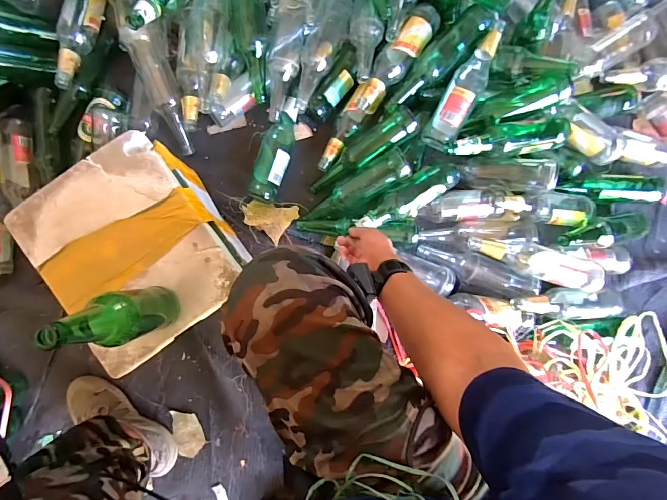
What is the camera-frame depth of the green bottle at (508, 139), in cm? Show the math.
Edges: (452, 144), (569, 132)
True size across the view: about 24.5 cm
Size in pixels = sqrt((569 - 452)^2 + (144 - 132)^2) = 118 px
Focal length: about 370 px
Depth = focal length * true size / size in pixels = 370 * 24.5 / 118 = 76.8 cm
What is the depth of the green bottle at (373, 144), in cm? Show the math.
Edges: (311, 188), (420, 116)
True size across the view: about 28.9 cm
Size in pixels = sqrt((420 - 311)^2 + (188 - 116)^2) = 131 px
Depth = focal length * true size / size in pixels = 370 * 28.9 / 131 = 81.6 cm
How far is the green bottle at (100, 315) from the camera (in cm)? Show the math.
Edges: (44, 349), (173, 291)
True size across the view: about 18.2 cm
Size in pixels = sqrt((173 - 44)^2 + (349 - 291)^2) = 141 px
Depth = focal length * true size / size in pixels = 370 * 18.2 / 141 = 47.8 cm
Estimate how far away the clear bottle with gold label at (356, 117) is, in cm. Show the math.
Edges: (381, 79), (318, 168)
True size across the view: about 24.0 cm
Size in pixels = sqrt((381 - 318)^2 + (168 - 79)^2) = 109 px
Depth = focal length * true size / size in pixels = 370 * 24.0 / 109 = 81.5 cm
